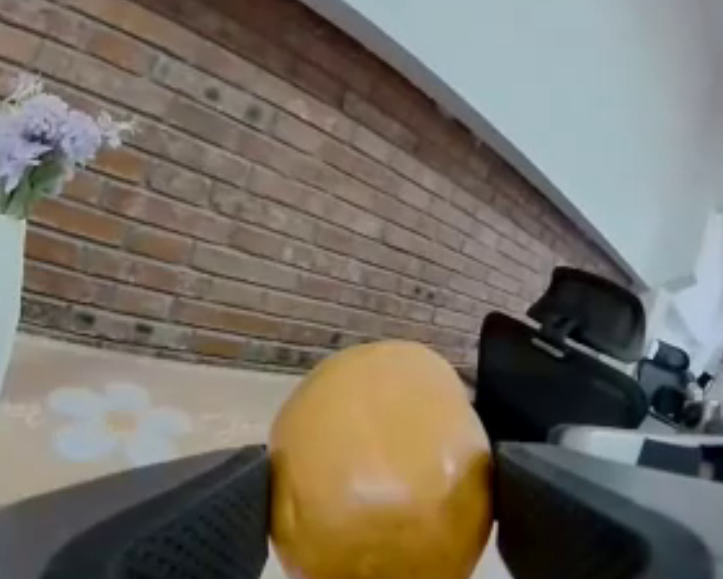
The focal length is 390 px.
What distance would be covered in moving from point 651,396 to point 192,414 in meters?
2.703

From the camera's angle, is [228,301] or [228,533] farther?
[228,301]

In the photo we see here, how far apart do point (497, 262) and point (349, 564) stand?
1307 mm

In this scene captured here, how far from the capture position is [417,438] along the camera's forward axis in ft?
0.299

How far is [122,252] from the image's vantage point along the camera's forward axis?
0.655 m

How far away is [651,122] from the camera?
1.449 metres

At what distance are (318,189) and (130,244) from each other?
398 mm

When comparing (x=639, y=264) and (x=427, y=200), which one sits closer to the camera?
(x=427, y=200)

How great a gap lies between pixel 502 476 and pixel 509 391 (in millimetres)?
1106

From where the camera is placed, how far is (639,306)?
0.847 metres

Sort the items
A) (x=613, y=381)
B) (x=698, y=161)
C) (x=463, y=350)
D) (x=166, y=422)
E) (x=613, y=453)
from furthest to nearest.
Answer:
1. (x=698, y=161)
2. (x=463, y=350)
3. (x=613, y=381)
4. (x=166, y=422)
5. (x=613, y=453)

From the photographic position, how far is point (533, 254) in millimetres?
1406

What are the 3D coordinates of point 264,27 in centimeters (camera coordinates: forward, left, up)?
(64.4, 19.2, 49.7)

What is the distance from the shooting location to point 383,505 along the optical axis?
8.3 cm

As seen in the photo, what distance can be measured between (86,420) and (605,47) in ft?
5.459

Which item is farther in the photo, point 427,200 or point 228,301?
point 427,200

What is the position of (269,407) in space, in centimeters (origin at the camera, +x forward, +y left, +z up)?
(63.0, 15.1, -19.4)

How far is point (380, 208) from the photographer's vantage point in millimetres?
942

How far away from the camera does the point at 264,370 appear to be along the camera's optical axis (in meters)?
0.913

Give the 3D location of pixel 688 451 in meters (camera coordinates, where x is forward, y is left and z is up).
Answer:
(0.153, -0.160, -0.084)

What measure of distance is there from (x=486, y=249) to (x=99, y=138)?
1129 millimetres

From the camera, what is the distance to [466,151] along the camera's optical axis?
1.034 meters

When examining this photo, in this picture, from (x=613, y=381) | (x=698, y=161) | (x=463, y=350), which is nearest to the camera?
(x=613, y=381)
